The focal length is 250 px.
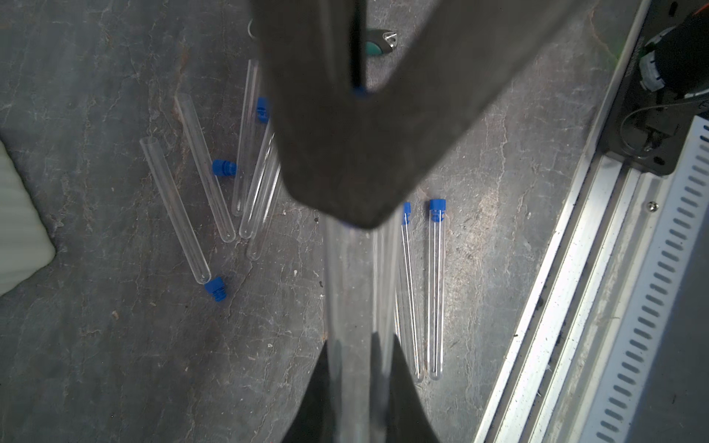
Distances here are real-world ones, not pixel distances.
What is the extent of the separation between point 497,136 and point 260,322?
0.297m

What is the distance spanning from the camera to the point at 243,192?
0.835ft

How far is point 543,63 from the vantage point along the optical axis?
0.259 metres

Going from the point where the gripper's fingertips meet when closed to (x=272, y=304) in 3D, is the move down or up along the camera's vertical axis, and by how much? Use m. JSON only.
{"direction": "down", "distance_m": 0.032}

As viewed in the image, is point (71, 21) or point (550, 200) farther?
point (71, 21)

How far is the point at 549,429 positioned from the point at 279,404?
10.18 inches

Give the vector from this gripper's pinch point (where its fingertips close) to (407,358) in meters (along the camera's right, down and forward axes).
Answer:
(0.048, 0.080, 0.146)

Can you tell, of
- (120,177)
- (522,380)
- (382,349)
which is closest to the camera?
(382,349)

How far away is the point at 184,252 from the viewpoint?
244mm

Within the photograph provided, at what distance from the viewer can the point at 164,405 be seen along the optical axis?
0.242 meters

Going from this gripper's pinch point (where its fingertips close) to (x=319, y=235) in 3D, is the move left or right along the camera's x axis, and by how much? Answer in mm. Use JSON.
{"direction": "left", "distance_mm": 39}

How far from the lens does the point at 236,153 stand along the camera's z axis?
25.8 centimetres

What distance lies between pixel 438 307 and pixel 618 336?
0.174 metres

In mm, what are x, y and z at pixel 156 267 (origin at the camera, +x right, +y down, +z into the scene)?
(-205, 49, 252)

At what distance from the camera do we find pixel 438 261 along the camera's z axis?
0.804 ft

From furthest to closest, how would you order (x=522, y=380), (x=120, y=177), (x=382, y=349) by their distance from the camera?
1. (x=120, y=177)
2. (x=522, y=380)
3. (x=382, y=349)

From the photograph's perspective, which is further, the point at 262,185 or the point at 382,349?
the point at 262,185

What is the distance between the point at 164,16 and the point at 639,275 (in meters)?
0.552

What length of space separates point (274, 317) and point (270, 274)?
1.58 inches

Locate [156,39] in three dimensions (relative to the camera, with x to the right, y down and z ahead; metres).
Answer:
(-0.219, -0.179, 0.268)

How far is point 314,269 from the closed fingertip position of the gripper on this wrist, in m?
0.159

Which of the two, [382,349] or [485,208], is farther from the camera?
[485,208]

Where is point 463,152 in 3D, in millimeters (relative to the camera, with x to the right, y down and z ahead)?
(108, -60, 254)

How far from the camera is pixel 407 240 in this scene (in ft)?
0.815

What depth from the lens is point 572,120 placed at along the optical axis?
0.254 meters

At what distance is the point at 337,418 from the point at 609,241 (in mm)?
316

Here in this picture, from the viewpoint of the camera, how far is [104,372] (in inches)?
9.67
